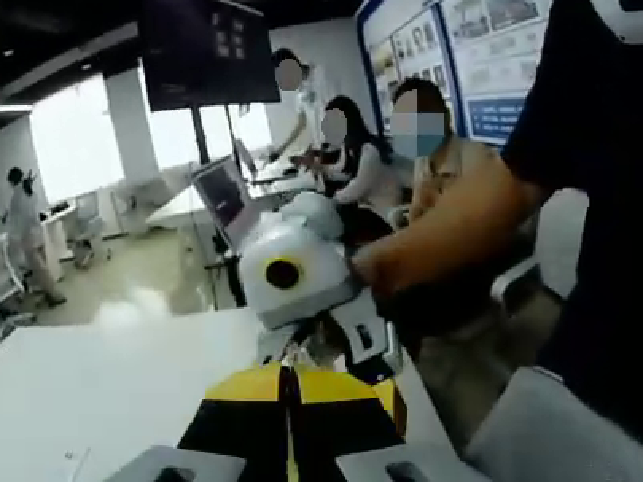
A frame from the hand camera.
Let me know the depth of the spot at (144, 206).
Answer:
444.9 cm
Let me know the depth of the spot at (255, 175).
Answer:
186.9 cm
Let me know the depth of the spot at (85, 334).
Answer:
74.9 cm
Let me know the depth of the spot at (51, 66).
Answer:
284.1 cm
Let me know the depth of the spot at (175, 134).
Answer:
435.9 cm
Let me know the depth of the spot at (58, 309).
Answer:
257.6 cm
